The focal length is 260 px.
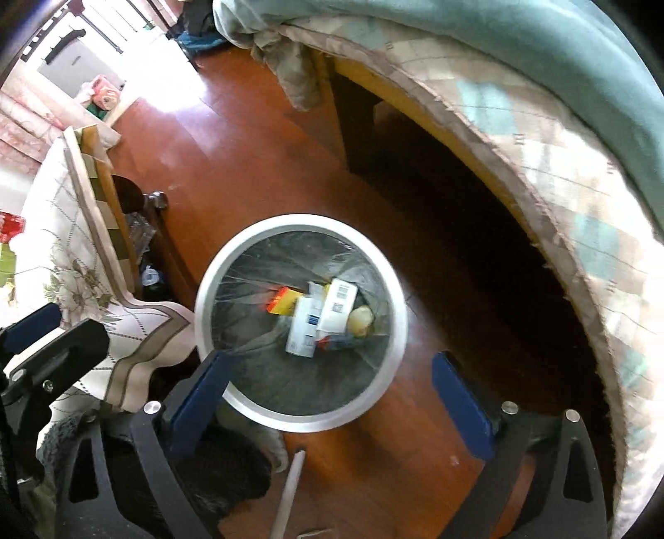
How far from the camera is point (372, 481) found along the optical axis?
0.464 metres

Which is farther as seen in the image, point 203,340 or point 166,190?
point 166,190

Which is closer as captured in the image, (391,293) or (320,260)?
(391,293)

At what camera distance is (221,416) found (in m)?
0.423

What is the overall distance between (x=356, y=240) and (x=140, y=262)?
1.980ft

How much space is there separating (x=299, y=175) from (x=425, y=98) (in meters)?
0.518

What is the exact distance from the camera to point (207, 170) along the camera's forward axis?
0.643 m

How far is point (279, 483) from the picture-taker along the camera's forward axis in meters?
0.484

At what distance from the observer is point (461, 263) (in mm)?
497

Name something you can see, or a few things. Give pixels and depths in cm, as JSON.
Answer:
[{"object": "white stick", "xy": [288, 493], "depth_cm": 33.6}, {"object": "orange-yellow packet", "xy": [282, 300], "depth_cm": 44.5}]

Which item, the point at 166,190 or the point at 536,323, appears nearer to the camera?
the point at 536,323

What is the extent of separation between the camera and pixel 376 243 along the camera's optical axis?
536 mm

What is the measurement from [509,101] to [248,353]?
39.6cm

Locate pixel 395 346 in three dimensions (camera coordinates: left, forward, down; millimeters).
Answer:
(-65, 246, 66)

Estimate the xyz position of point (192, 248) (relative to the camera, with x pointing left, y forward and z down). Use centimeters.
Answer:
(36.9, 61.3, -8.6)

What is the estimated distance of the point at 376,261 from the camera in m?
0.258

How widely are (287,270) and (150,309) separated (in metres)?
0.215

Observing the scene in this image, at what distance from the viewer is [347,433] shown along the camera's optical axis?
0.493 m
